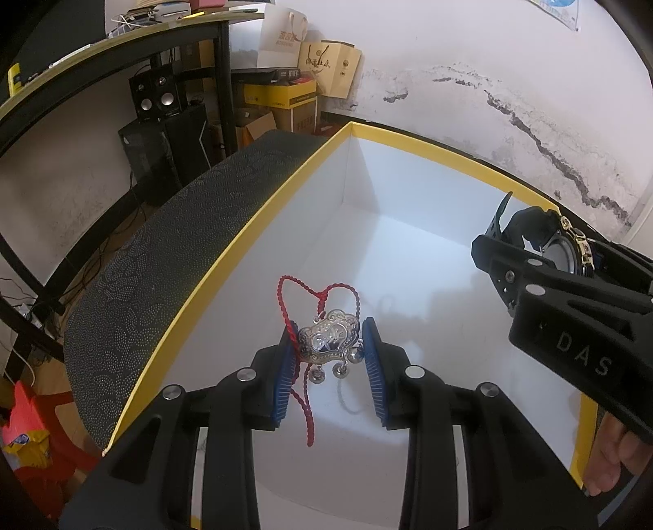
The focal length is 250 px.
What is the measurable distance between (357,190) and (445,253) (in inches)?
4.85

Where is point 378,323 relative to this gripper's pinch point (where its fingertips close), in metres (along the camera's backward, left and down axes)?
(-0.077, -0.044, 0.016)

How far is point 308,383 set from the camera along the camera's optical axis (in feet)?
0.57

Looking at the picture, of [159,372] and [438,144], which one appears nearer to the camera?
[159,372]

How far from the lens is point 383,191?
10.29 inches

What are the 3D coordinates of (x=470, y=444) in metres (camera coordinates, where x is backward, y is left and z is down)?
(-0.051, -0.043, 0.055)

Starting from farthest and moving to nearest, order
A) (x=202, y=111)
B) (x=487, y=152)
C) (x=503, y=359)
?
(x=487, y=152)
(x=202, y=111)
(x=503, y=359)

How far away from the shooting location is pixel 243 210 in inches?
11.29

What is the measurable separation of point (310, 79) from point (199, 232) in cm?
111.7

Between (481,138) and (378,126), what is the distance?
64.3 cm

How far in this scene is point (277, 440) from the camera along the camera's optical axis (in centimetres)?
14.4

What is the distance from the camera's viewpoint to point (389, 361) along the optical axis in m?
0.09

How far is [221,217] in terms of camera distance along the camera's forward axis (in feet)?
0.91

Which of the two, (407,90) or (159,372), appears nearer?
(159,372)

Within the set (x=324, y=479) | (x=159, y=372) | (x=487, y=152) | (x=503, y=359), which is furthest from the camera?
(x=487, y=152)

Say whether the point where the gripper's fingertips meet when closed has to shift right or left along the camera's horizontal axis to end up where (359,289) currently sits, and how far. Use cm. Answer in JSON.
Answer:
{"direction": "right", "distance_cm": 2.9}

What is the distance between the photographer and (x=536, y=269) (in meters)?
0.08

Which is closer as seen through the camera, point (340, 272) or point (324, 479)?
point (324, 479)

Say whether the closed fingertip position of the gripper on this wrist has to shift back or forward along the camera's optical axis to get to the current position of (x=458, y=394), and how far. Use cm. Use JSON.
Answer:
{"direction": "back", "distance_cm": 6.3}

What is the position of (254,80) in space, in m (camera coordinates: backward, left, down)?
(-0.799, 0.305, -0.766)

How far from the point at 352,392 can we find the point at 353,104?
1581 mm

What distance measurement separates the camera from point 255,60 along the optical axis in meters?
0.77

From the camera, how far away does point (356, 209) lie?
0.29 metres

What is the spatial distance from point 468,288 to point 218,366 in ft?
0.79

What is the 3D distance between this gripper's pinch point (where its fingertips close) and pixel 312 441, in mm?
90

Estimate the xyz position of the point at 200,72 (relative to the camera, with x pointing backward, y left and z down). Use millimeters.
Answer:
(-554, 416, -628)

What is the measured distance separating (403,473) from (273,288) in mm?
176
